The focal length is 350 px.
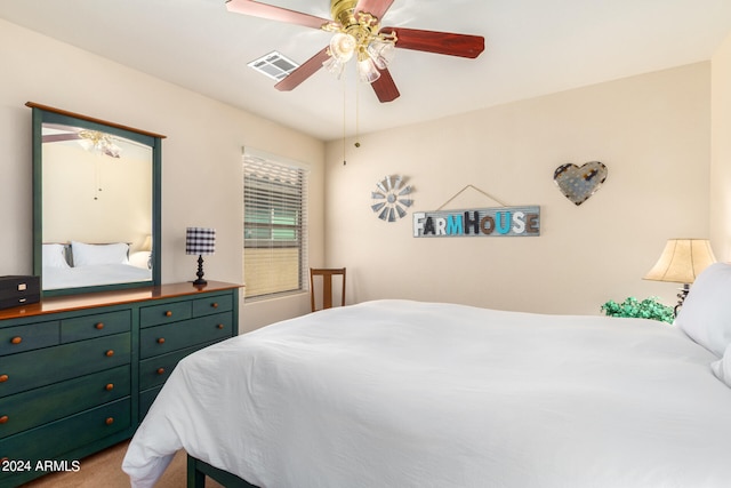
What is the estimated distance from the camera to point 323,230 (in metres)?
4.58

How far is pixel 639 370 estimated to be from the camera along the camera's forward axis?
3.80 ft

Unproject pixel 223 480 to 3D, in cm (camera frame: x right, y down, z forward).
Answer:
(-57, 95, 140)

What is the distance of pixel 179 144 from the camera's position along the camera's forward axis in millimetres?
2971

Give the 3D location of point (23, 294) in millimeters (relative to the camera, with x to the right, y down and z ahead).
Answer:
(-1821, 268, 1843)

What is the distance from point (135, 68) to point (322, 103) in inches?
59.3

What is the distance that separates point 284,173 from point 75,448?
3000mm

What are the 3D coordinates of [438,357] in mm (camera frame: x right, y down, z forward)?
(290, 453, 1386)

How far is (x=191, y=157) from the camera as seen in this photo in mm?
3064

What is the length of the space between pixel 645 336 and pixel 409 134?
3.00 meters

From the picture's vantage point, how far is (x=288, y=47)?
92.7 inches

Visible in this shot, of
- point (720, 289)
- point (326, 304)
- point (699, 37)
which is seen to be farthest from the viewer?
point (326, 304)

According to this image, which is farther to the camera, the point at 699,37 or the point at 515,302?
the point at 515,302

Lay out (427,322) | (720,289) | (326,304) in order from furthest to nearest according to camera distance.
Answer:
(326,304) → (427,322) → (720,289)

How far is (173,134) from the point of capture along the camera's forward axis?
2926 mm

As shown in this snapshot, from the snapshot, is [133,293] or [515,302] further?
[515,302]

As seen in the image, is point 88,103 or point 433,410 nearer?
point 433,410

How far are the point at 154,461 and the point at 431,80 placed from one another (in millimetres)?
3016

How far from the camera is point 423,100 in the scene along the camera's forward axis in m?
3.25

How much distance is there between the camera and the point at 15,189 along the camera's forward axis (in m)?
2.11

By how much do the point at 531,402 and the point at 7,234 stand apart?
9.41 ft

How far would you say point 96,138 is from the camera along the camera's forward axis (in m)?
2.38

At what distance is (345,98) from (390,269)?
6.26ft
